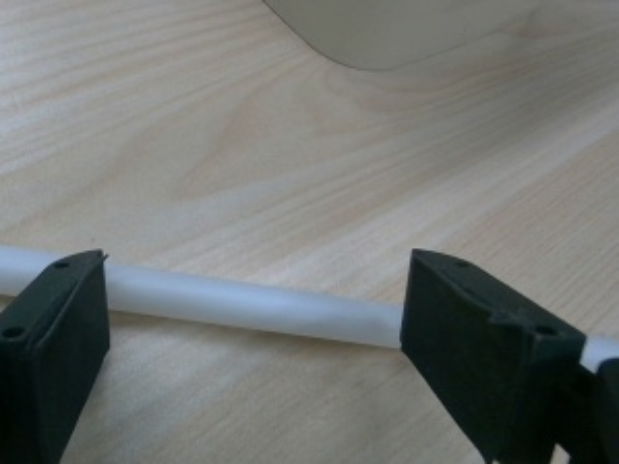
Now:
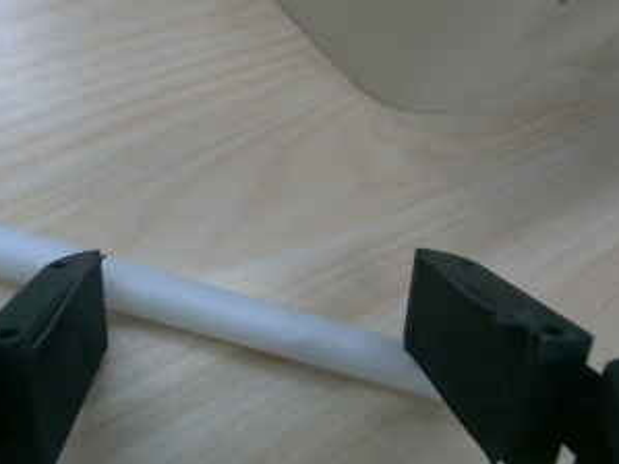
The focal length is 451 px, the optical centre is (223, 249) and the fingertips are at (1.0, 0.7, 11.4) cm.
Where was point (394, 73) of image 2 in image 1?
[343, 32]
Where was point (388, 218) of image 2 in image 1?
[340, 158]
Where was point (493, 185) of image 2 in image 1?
[433, 131]
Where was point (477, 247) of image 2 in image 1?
[418, 182]
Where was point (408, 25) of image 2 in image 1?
out of view
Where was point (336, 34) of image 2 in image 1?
out of view
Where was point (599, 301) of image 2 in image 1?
[523, 224]
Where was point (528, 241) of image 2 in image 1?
[463, 177]
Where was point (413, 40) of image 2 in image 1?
out of view
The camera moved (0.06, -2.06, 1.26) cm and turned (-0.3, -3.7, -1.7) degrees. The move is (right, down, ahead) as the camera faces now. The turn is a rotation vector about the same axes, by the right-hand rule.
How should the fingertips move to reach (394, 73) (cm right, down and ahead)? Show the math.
In image 1: (343, 32)
Lens distortion: small
Without the rotation = (343, 32) rotated by (0.3, 3.7, 1.7) degrees = (382, 29)
Disparity in y = 29 − 73 = -44 px
Pixels from centre = 29 − 249 = -220 px
Depth = (focal length × move down − pixels from centre × move ahead) ÷ disparity = (451 × (-2.06) − (-220) × 1.26) ÷ (-44) = (-929.06 − (-277.2)) ÷ (-44) = -651.86 ÷ (-44) = 14.8 cm
Right of the camera = (x − centre x) × depth ÷ focal length = (394 − 223) × 14.8 ÷ 451 = 5.6 cm
Down from the camera = (y − centre y) × depth ÷ focal length = (73 − 249) × 14.8 ÷ 451 = -5.8 cm
From the fingertips = (right, down, depth) − fingertips = (5.6, -5.8, 14.8) − (1.0, 0.7, 11.4) = (4.6, -6.5, 3.4) cm
Between the fingers? no
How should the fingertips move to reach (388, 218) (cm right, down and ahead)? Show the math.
In image 1: (340, 158)
Lens distortion: small
Without the rotation = (340, 158) rotated by (0.3, 3.7, 1.7) degrees = (375, 158)
Disparity in y = 158 − 218 = -60 px
Pixels from centre = 158 − 249 = -91 px
Depth = (focal length × move down − pixels from centre × move ahead) ÷ disparity = (451 × (-2.06) − (-91) × 1.26) ÷ (-60) = (-929.06 − (-114.66)) ÷ (-60) = -814.4 ÷ (-60) = 13.6 cm
Right of the camera = (x − centre x) × depth ÷ focal length = (388 − 223) × 13.6 ÷ 451 = 5.0 cm
Down from the camera = (y − centre y) × depth ÷ focal length = (218 − 249) × 13.6 ÷ 451 = -0.9 cm
From the fingertips = (right, down, depth) − fingertips = (5.0, -0.9, 13.6) − (1.0, 0.7, 11.4) = (4.0, -1.6, 2.2) cm
Between the fingers? no
